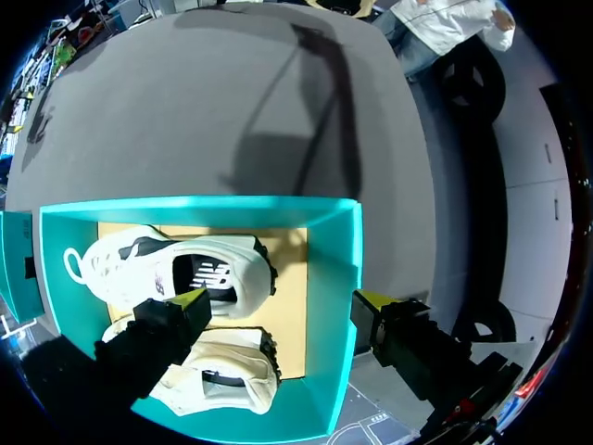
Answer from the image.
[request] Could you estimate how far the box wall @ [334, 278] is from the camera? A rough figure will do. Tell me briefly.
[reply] 18 cm or so.
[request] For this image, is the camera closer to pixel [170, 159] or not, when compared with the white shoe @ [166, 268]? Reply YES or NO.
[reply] NO
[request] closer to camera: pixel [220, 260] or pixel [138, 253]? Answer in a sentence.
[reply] Pixel [138, 253] is closer to the camera.
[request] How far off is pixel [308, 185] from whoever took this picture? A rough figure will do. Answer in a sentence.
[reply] The camera is 28 cm from pixel [308, 185].
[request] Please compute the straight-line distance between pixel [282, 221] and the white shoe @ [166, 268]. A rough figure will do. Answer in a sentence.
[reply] It's about 12 cm.
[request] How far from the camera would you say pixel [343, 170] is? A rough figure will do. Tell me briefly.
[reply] 29 cm.
